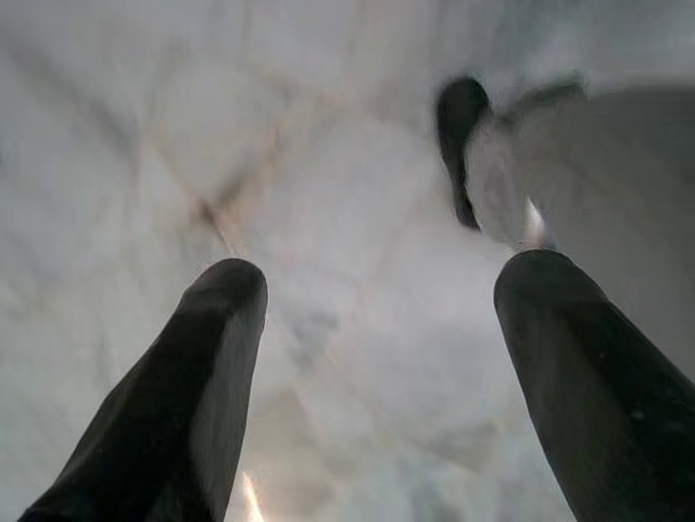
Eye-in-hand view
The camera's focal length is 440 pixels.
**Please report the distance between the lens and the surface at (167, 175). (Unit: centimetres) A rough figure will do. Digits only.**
57

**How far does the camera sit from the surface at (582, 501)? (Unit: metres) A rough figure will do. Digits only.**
0.07

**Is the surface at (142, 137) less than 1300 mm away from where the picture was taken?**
Yep.

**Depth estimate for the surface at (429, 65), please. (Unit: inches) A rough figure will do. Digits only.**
20

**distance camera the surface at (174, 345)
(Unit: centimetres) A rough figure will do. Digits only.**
7

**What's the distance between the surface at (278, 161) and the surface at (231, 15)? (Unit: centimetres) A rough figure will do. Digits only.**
18

